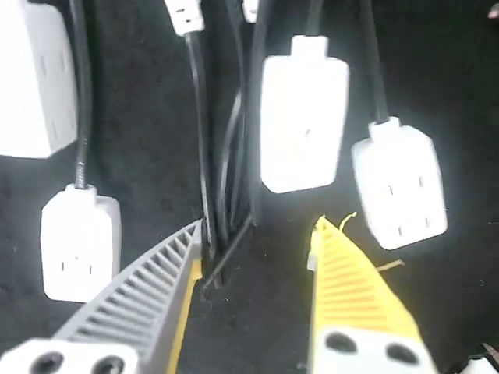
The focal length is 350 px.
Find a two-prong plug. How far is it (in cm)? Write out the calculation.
Location: (185, 14)
Opposite edges: (170, 18), (202, 13)
Size in the image = √((202 − 170)² + (18 − 13)²) = 32 px
Real size ≈ 1.1 cm
Distance = focal length × real size / size in the image = 350 × 1.1 / 32 = 12.0 cm
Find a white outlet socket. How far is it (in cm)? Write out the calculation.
Location: (304, 117)
Opposite edges: (301, 190), (306, 36)
Size in the image = √((306 − 301)² + (190 − 36)²) = 154 px
Real size ≈ 5.6 cm
Distance = focal length × real size / size in the image = 350 × 5.6 / 154 = 12.7 cm
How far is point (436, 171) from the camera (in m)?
0.147
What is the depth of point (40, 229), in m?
0.174
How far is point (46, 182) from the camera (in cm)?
16.4
